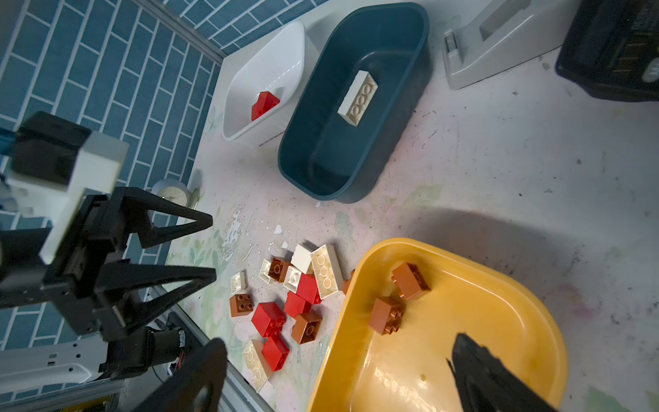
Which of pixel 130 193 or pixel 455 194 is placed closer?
pixel 130 193

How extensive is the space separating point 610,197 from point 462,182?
0.111 m

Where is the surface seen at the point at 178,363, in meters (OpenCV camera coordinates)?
(-0.345, 0.303, 0.507)

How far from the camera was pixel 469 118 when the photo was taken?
0.270m

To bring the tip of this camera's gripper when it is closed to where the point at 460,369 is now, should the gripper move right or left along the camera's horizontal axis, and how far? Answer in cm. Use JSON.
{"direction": "right", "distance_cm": 5.0}

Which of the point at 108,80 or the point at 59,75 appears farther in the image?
the point at 108,80

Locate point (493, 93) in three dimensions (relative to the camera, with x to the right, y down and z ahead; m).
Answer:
(0.178, -0.128, 0.260)

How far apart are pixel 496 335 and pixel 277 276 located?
0.968 feet

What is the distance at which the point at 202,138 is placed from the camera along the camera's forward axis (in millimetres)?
739

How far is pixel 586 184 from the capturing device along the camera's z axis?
0.661ft

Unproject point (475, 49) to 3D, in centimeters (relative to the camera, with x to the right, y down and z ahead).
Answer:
(15.2, -16.8, 25.0)

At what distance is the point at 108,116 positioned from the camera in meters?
0.620

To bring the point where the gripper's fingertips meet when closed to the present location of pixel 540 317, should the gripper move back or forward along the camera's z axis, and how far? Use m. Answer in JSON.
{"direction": "forward", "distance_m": 0.060}

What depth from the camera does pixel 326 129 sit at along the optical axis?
0.396 meters

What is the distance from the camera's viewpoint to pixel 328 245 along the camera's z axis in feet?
1.086

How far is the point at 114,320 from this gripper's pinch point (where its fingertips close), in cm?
17.7

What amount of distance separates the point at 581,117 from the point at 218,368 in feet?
1.078

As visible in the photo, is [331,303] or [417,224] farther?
[331,303]

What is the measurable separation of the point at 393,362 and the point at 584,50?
0.324 m

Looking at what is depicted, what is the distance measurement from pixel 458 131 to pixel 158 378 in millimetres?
814

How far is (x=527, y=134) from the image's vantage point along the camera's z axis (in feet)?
0.766

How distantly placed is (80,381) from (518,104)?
0.730 metres

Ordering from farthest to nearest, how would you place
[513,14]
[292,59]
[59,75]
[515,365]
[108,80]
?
[108,80] > [59,75] > [292,59] > [513,14] > [515,365]

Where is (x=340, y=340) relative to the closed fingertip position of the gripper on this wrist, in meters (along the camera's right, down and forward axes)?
(0.007, 0.074, 0.151)

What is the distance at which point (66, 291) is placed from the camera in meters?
0.149

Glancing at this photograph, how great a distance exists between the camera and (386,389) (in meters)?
0.258

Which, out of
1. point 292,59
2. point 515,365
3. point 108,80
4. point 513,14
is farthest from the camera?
point 108,80
